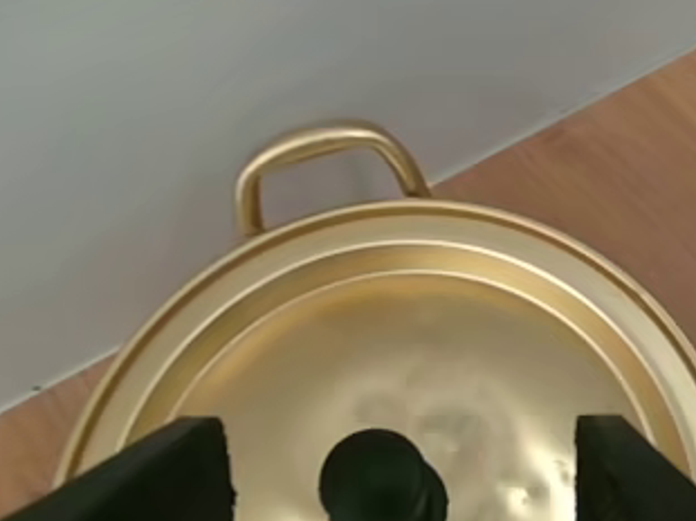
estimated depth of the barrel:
not in this picture
the lid @ <459, 349> z-depth:
231 millimeters
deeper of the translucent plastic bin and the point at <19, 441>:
translucent plastic bin not visible
the point at <322, 488> z distance from camera:
200 millimeters
Euclidean the point at <526, 5>–the black knob @ <382, 497>:
167 millimeters
the point at <681, 3> camera depth:
316 millimeters
